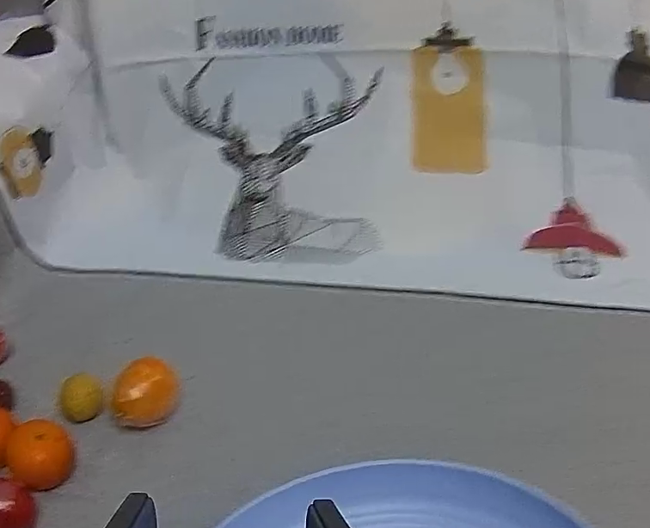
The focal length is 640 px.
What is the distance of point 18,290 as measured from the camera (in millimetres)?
458

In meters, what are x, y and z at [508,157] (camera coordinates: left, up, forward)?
(-0.151, 0.089, 0.510)

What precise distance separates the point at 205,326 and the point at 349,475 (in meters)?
0.178

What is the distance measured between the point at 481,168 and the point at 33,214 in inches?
14.47

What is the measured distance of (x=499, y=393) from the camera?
1.175 feet

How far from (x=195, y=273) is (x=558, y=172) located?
0.301 meters

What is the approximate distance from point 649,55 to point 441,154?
21.1 centimetres

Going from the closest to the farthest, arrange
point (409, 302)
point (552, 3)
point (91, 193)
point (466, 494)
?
point (466, 494), point (409, 302), point (552, 3), point (91, 193)

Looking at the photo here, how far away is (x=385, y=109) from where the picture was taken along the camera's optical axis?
53.4 centimetres

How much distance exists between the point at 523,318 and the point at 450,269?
0.071m

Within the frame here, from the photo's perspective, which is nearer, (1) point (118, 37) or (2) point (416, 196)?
(2) point (416, 196)

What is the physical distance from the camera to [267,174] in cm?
54.4

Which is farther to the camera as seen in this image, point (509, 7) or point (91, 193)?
point (91, 193)

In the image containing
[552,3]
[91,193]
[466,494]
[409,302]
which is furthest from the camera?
[91,193]

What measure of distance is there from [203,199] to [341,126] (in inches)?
5.25

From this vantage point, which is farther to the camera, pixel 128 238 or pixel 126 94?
pixel 126 94

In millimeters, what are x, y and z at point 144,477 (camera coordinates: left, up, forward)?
(93, -110, 310)

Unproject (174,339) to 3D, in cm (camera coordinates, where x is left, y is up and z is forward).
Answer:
(9.8, -4.9, 41.1)

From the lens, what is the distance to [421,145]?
0.523 meters

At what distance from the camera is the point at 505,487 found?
26.9cm

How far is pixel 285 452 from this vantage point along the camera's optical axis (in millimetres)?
324

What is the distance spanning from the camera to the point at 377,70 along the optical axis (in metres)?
0.538

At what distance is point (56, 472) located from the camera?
0.295m
